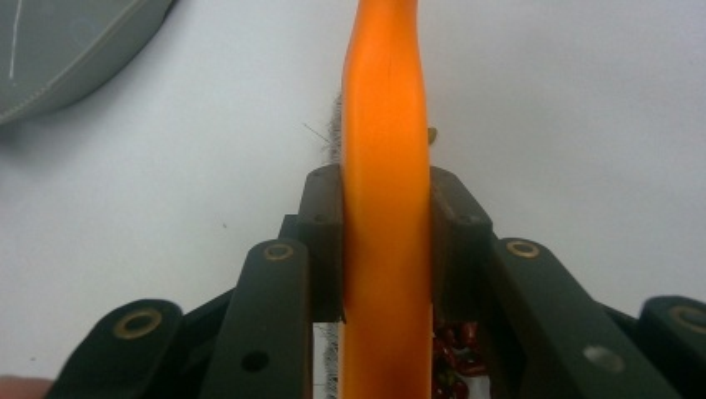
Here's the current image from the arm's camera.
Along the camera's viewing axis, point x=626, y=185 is 129 millimeters out.
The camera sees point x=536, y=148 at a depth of 139 millimeters.
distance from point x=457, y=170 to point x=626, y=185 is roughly 59 millimeters
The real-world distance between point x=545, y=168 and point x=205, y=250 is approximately 152 millimeters.
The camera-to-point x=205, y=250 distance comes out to 172 millimeters.
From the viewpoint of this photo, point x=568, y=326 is 53 millimeters away.
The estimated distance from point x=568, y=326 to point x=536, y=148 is 102 millimeters.
